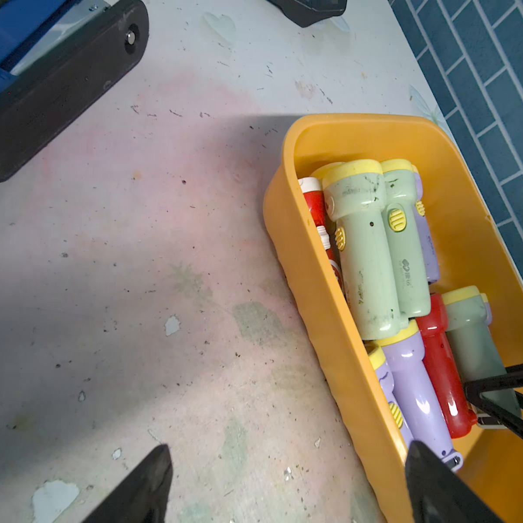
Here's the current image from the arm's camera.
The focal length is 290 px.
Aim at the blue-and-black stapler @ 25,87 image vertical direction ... up
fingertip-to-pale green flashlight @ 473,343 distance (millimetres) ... 251
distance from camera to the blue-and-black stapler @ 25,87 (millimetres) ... 160
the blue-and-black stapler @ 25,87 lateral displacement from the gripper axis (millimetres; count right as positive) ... -143
